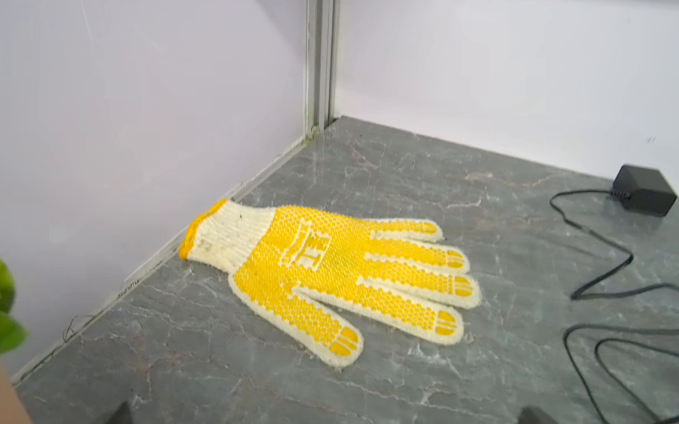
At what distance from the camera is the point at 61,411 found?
211mm

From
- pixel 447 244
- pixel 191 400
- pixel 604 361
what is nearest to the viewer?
pixel 191 400

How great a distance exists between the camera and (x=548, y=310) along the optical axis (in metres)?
0.299

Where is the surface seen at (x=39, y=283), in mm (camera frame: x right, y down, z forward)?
(-223, 50, 271)

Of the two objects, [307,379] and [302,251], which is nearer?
[307,379]

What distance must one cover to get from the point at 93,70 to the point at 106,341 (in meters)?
0.179

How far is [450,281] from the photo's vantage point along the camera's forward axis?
306mm

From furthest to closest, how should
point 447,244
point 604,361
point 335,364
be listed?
point 447,244
point 604,361
point 335,364

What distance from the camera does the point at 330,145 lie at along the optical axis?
0.490m

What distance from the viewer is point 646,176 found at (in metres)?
0.416

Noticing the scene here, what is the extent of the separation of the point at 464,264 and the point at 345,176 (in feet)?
0.531

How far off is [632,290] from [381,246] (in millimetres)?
197

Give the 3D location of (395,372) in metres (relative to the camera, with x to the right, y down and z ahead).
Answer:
(0.035, 0.095, 0.248)

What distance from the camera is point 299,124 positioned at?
1.870 feet

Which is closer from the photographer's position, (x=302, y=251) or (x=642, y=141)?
(x=302, y=251)

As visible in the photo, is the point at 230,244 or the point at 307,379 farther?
the point at 230,244

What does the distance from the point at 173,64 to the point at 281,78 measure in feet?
0.606

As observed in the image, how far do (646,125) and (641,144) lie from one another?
20mm

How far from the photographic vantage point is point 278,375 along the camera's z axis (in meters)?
0.241

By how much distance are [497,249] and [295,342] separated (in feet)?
0.649

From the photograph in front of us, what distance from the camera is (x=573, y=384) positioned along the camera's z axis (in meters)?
0.252

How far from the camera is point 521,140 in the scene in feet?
1.660

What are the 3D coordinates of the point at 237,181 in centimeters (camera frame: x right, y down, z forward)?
(-12.6, -3.4, 46.7)
